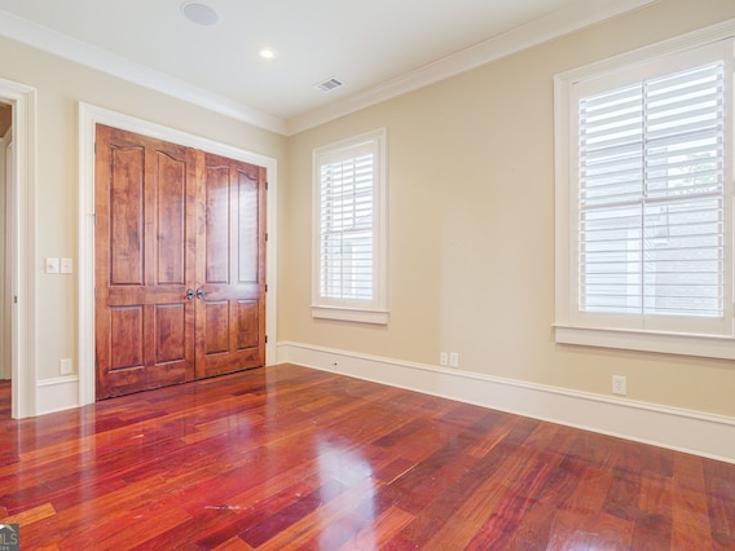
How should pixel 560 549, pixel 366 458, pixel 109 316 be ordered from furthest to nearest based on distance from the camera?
pixel 109 316 > pixel 366 458 > pixel 560 549

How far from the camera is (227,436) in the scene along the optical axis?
2.63 m

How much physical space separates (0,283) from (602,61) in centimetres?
586

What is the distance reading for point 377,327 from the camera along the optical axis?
13.4 ft

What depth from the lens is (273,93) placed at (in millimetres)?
4097

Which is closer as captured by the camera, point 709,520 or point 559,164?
point 709,520

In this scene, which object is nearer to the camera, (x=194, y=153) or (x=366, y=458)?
(x=366, y=458)

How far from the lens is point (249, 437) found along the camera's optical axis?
2619 millimetres

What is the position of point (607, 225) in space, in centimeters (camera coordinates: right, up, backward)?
(166, 34, -280)

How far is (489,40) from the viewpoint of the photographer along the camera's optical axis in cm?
323

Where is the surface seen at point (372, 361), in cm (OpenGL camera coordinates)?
(4, -90, -411)

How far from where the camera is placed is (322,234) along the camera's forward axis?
459cm

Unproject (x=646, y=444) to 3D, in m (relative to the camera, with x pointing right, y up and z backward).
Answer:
(1.81, -1.10, -2.64)

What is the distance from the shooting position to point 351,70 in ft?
12.0

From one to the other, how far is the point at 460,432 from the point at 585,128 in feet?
7.71

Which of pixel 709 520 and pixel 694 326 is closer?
pixel 709 520

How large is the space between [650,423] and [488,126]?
2.47 metres

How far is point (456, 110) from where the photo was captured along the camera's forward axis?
3.53m

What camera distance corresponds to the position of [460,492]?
202 centimetres

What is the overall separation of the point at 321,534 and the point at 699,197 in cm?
286

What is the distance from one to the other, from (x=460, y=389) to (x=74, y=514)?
2767 mm

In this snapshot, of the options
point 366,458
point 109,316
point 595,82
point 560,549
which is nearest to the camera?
point 560,549

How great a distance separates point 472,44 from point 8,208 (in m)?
4.84
